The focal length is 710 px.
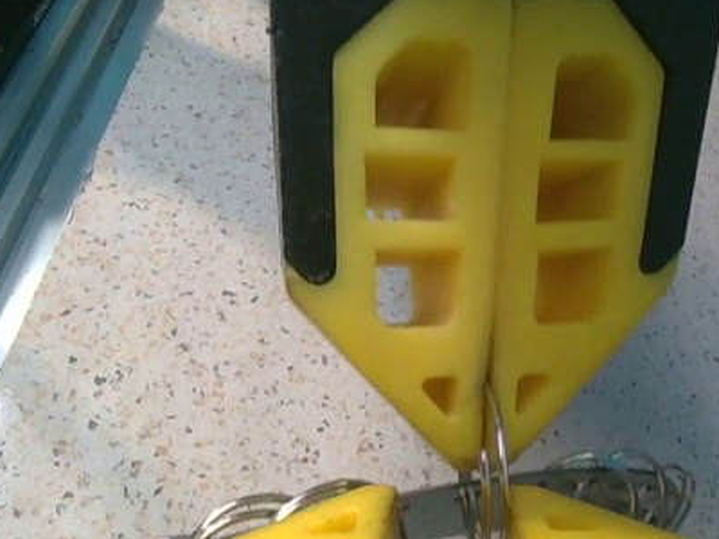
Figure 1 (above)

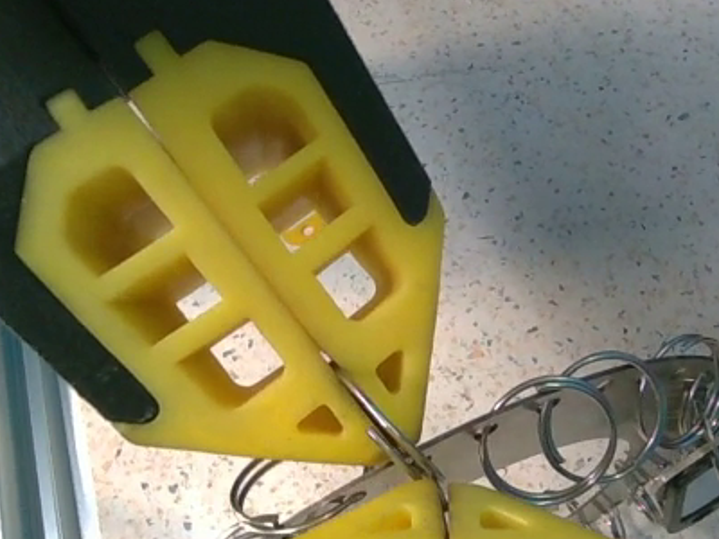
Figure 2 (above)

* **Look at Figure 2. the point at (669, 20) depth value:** 0.333 m
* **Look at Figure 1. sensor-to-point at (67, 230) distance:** 0.292 m
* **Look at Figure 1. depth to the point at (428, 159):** 0.081 m
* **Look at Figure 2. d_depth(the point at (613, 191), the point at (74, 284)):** 0.211 m
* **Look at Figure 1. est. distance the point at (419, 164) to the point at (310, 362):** 0.202 m
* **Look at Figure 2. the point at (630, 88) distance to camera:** 0.319 m
